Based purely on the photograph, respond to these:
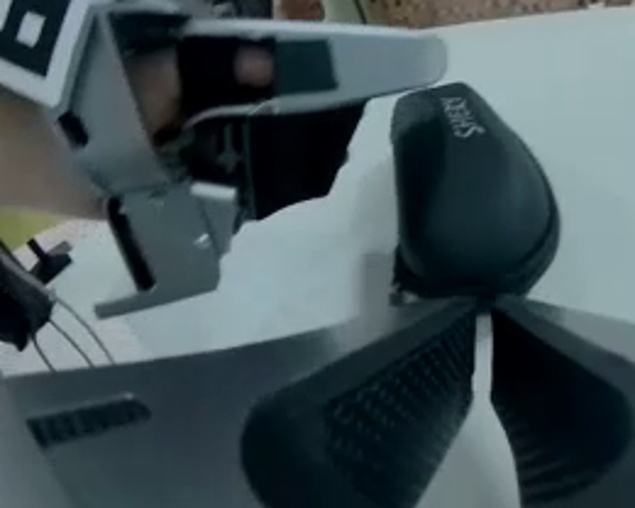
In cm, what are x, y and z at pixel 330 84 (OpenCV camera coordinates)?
(0.2, -5.8, 12.4)

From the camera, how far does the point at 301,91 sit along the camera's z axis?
124mm

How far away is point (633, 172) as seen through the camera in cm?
16.2

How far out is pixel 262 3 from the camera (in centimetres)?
200.9

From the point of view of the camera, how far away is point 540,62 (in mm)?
302

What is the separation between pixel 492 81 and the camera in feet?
1.048

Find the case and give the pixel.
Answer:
[472, 186]

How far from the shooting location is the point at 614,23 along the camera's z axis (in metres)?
0.282

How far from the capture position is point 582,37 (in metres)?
0.293

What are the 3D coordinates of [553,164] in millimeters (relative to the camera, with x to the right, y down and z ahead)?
(151, -51, 204)

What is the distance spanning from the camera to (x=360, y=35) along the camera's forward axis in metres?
0.117
